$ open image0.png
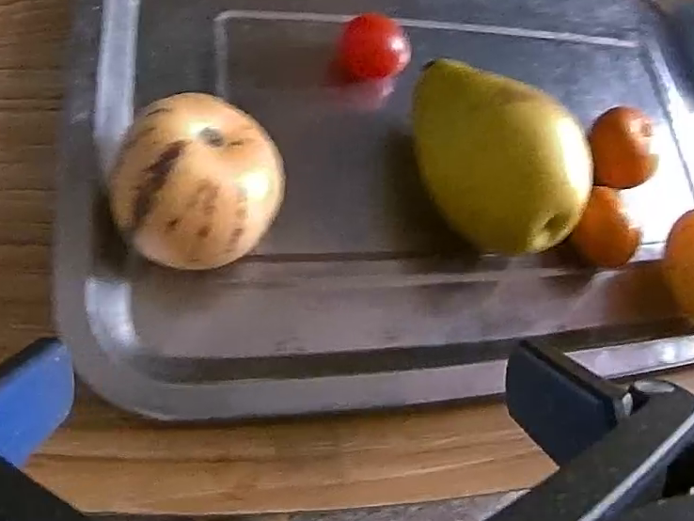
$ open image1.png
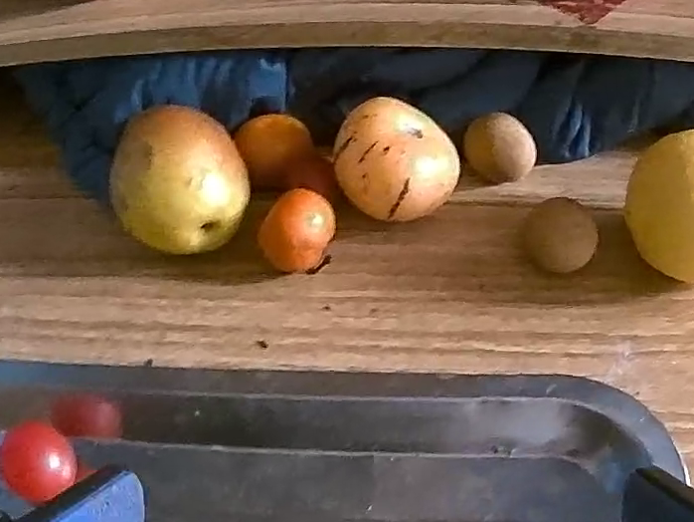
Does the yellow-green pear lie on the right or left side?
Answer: left
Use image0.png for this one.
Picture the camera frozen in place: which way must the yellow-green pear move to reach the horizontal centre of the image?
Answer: left
